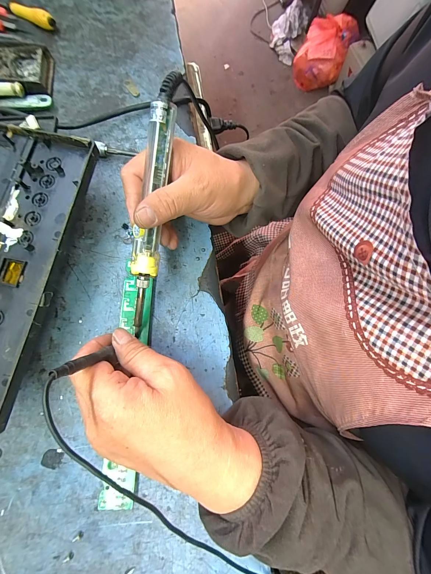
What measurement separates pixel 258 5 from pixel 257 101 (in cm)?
71.8

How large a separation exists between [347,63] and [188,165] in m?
1.413

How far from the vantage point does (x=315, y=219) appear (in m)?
0.246

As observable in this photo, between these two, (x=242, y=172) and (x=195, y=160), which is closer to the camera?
(x=195, y=160)

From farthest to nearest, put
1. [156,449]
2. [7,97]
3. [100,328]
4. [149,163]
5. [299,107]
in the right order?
[299,107] → [7,97] → [100,328] → [149,163] → [156,449]

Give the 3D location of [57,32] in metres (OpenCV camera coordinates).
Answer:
(-0.231, -0.372, 0.391)

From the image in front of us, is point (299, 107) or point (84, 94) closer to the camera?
point (84, 94)

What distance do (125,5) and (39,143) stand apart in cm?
29.6

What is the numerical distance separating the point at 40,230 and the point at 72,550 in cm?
30.0

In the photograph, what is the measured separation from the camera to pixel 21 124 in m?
0.294

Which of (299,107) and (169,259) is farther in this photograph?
(299,107)

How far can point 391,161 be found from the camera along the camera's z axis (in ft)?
0.560

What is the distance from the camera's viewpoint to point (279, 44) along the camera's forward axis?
1.410m

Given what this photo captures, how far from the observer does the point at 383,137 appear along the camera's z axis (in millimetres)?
212

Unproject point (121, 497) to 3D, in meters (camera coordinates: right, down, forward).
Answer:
(-0.086, 0.193, 0.245)

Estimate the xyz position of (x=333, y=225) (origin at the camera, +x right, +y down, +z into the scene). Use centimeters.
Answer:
(9.7, -5.0, 22.0)

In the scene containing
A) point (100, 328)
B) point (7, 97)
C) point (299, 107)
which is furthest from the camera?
point (299, 107)

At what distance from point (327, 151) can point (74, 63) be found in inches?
14.60

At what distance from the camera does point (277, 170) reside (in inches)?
10.86

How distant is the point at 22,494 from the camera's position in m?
0.257

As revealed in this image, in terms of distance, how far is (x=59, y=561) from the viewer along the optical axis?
0.799 ft

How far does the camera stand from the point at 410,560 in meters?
0.212

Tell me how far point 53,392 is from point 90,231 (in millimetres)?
181
